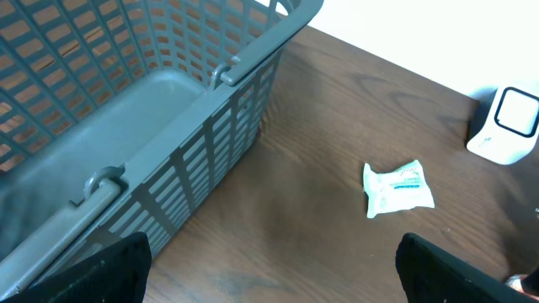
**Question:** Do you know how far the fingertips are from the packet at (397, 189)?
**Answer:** 394mm

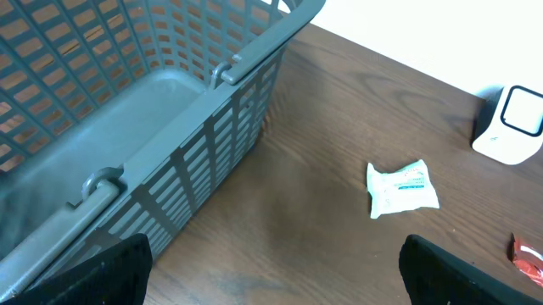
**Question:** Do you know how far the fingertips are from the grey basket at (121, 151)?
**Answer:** 405mm

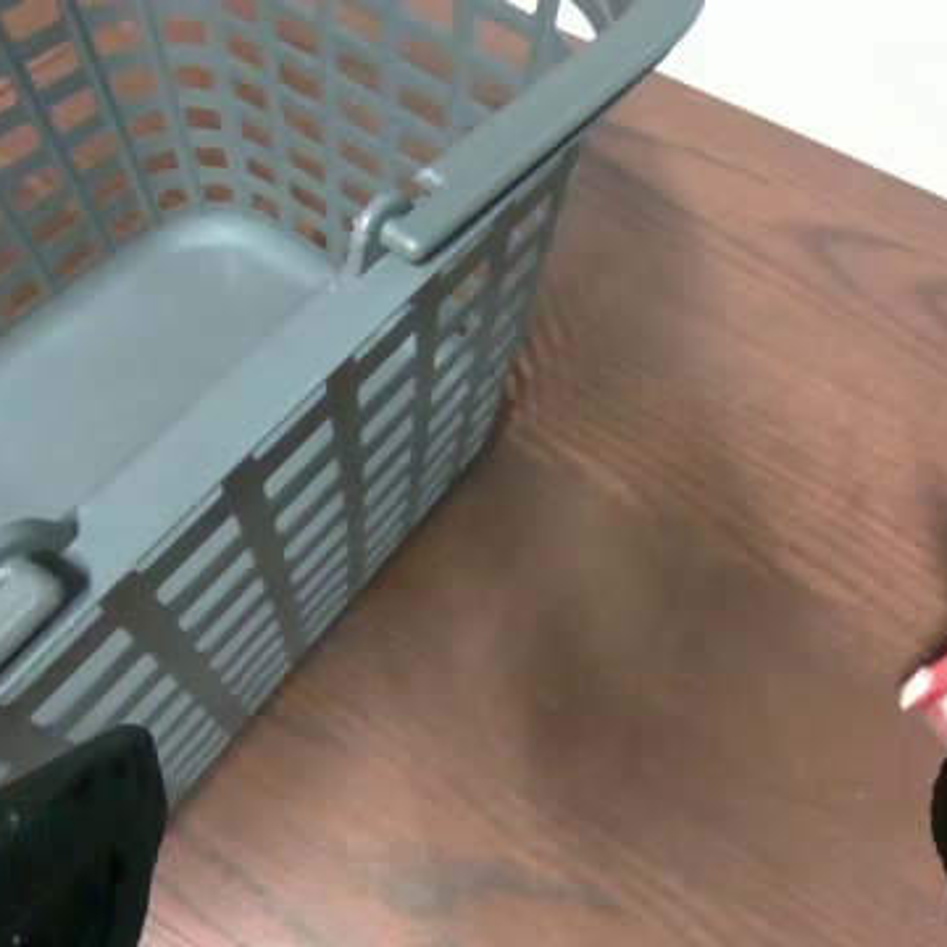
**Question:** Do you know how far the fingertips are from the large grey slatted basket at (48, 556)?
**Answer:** 101mm

